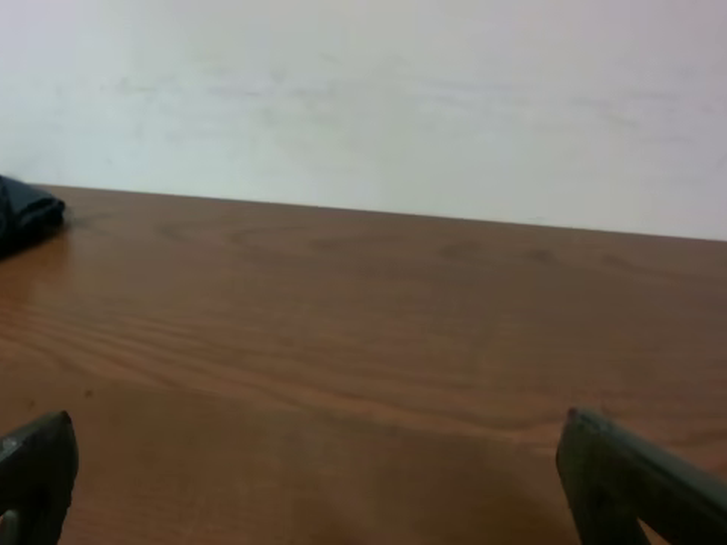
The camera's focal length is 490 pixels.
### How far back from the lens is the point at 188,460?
287 millimetres

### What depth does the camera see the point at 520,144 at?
547 millimetres

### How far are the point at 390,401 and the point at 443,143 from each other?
327 millimetres

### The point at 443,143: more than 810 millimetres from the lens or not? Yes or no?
No

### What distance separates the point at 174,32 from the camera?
544 millimetres

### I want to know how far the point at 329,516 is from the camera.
263 millimetres

